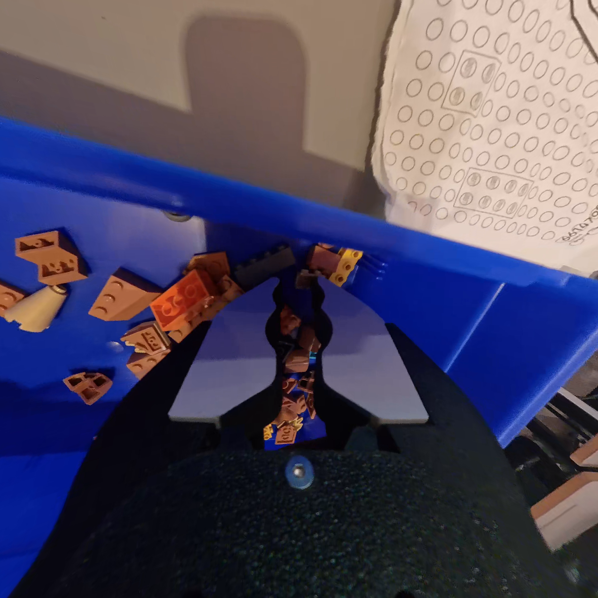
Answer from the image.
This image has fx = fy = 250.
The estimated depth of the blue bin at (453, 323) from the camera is 0.093 metres.
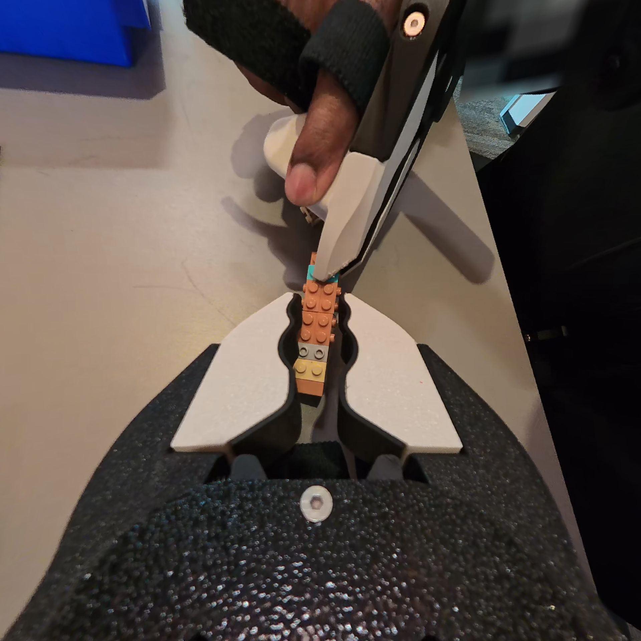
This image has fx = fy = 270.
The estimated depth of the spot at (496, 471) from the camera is 0.058 metres.
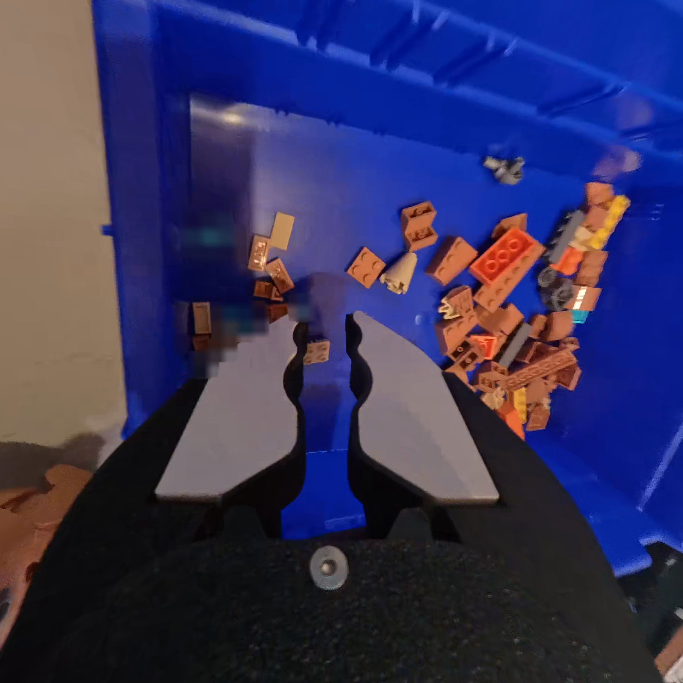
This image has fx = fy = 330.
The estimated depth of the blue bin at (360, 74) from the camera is 0.109 metres.
